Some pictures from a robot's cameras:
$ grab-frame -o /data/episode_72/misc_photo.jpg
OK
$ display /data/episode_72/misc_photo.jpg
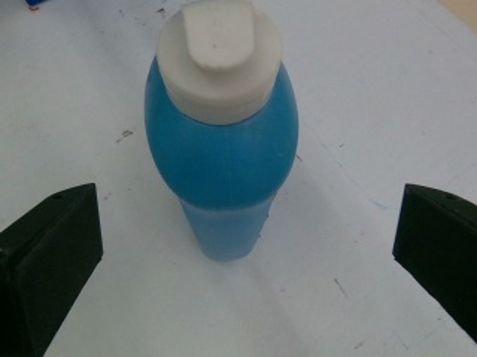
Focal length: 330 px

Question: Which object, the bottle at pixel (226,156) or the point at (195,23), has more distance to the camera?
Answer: The bottle at pixel (226,156)

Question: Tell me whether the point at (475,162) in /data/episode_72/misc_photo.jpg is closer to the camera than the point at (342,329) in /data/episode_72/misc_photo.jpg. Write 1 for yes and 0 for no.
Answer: 0

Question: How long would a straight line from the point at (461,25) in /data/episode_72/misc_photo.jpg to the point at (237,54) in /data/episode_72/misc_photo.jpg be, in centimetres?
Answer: 36.6 cm

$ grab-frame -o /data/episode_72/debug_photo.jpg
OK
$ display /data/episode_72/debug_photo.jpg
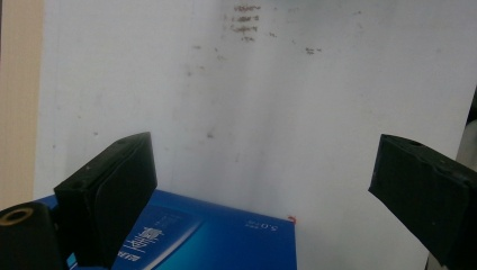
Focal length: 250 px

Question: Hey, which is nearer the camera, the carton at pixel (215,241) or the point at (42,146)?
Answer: The carton at pixel (215,241)

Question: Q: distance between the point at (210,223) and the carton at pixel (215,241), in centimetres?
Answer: 3.1 cm

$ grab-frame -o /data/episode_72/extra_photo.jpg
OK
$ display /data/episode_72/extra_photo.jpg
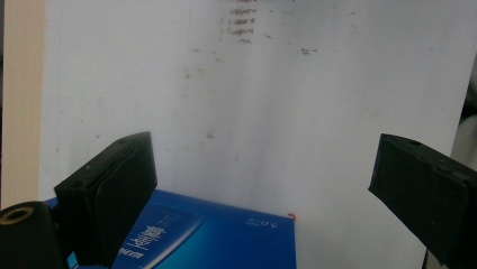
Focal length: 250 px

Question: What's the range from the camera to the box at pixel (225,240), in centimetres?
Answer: 21.8 cm

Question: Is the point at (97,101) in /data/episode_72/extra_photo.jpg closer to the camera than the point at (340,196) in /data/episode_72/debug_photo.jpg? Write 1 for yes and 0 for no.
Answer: 0

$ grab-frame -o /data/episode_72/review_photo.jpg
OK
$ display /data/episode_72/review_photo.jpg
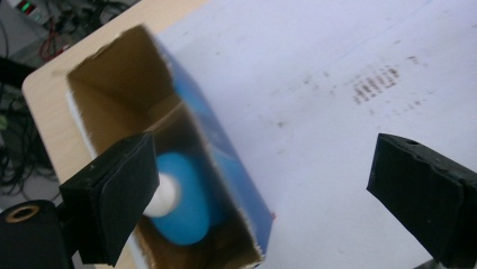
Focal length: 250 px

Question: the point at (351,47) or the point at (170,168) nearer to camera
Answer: The point at (170,168)

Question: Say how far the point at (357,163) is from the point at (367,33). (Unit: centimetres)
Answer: 19.7 cm

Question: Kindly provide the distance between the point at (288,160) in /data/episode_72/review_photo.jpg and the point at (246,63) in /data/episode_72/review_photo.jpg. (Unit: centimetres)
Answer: 16.6 cm

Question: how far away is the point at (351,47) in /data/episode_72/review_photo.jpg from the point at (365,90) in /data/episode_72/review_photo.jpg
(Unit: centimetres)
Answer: 7.0 cm

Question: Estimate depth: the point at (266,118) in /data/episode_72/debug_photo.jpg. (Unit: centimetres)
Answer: 27.4 cm

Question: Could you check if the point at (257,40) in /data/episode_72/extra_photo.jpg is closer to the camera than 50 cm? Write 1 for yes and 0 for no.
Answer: 1

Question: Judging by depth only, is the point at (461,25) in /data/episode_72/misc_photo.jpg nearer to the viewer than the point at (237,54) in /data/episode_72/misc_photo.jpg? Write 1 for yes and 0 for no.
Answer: 0

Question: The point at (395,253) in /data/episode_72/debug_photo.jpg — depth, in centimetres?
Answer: 26.3 cm

